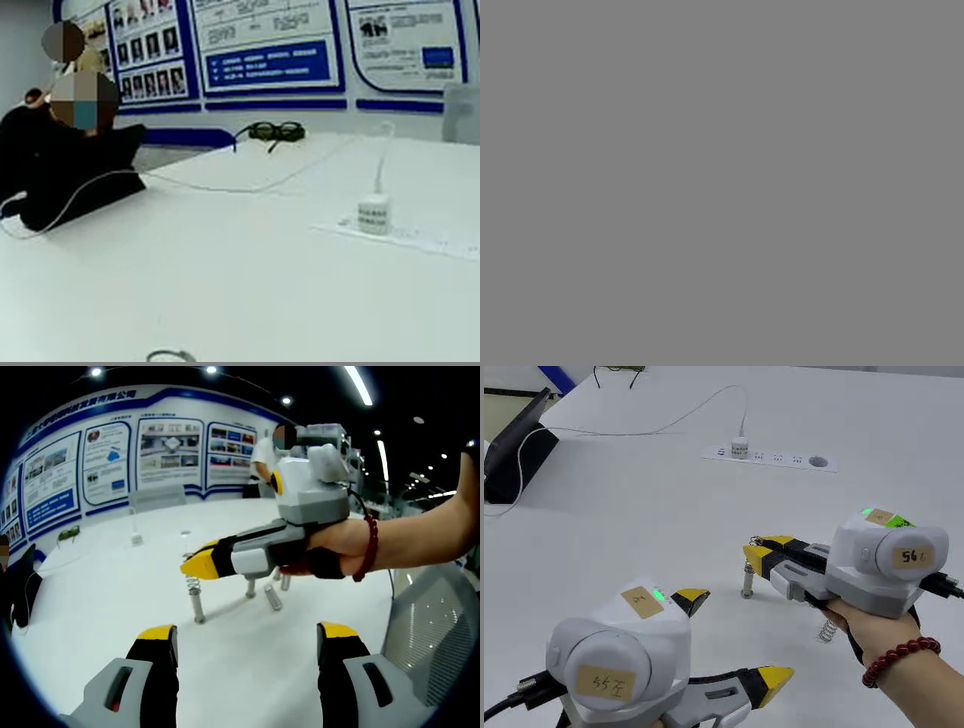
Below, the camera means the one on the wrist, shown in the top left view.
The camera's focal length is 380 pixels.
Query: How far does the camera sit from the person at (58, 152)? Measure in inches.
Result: Around 20.5in.
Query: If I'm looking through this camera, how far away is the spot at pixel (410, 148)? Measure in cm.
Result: Around 83.3cm.
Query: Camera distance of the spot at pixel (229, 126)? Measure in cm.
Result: Around 289.5cm.
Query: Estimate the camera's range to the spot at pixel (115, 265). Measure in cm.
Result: Around 38.6cm.
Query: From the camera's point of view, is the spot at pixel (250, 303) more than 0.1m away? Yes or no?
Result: Yes.
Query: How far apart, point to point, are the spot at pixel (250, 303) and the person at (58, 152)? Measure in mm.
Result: Around 383mm.
